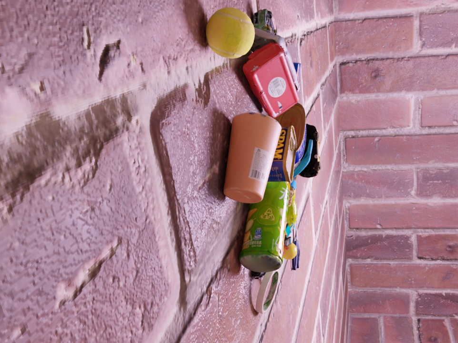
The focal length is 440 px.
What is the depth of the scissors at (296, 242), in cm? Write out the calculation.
Edges: (295, 222), (294, 270)
True size across the line of sight ≈ 12.9 cm
Size in pixels = √((295 - 294)² + (270 - 222)²) = 48 px
Depth = focal length · true size / size in pixels = 440 · 12.9 / 48 = 118.2 cm
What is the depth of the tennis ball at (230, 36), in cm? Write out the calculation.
Edges: (229, 7), (229, 58)
True size across the line of sight ≈ 6.9 cm
Size in pixels = 58 - 7 = 51 px
Depth = focal length · true size / size in pixels = 440 · 6.9 / 51 = 59.5 cm
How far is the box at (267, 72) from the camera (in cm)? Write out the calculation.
Edges: (254, 28), (286, 110)
True size across the line of sight ≈ 16.5 cm
Size in pixels = √((286 - 254)² + (110 - 28)²) = 88 px
Depth = focal length · true size / size in pixels = 440 · 16.5 / 88 = 82.5 cm
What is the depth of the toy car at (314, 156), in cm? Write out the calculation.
Edges: (314, 126), (307, 177)
True size across the line of sight ≈ 14.8 cm
Size in pixels = √((314 - 307)² + (177 - 126)²) = 51 px
Depth = focal length · true size / size in pixels = 440 · 14.8 / 51 = 127.7 cm
